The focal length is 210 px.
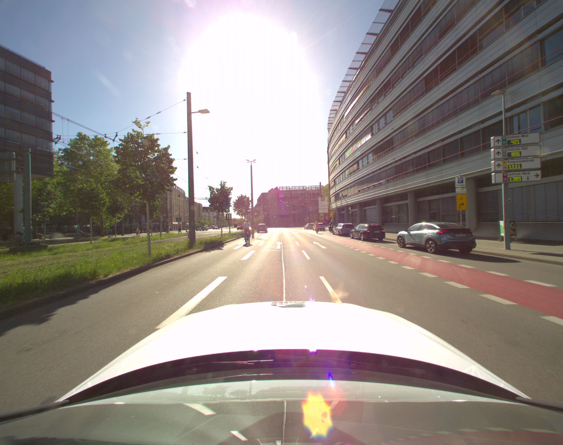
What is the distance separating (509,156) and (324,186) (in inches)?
2621

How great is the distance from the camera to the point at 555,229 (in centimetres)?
1109

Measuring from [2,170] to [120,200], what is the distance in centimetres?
2492

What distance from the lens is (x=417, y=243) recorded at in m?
11.2

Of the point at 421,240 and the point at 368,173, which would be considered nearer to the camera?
the point at 421,240

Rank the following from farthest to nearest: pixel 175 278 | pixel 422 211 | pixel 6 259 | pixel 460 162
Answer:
1. pixel 422 211
2. pixel 460 162
3. pixel 6 259
4. pixel 175 278

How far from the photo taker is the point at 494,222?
47.1 ft

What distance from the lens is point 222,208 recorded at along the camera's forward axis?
20.2 metres

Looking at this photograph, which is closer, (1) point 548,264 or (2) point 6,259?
(1) point 548,264

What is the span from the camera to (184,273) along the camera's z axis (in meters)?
6.66

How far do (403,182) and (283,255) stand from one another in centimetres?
1753

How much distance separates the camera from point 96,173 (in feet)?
132

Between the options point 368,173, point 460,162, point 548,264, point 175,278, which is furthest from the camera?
point 368,173

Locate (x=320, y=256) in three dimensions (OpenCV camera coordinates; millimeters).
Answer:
(1601, 1594, 9680)

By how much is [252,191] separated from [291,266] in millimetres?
36371

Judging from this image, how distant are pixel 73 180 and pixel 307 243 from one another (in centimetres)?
4792

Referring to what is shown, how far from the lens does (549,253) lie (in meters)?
8.35

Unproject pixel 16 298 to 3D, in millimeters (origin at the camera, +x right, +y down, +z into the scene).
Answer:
(-5185, 1464, 4067)

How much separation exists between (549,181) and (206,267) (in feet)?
59.5

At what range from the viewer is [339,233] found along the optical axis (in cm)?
2510

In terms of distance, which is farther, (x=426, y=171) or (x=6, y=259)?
(x=426, y=171)

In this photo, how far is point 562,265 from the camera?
276 inches

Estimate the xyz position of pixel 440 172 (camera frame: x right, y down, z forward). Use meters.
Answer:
(12.56, -3.88, 17.11)
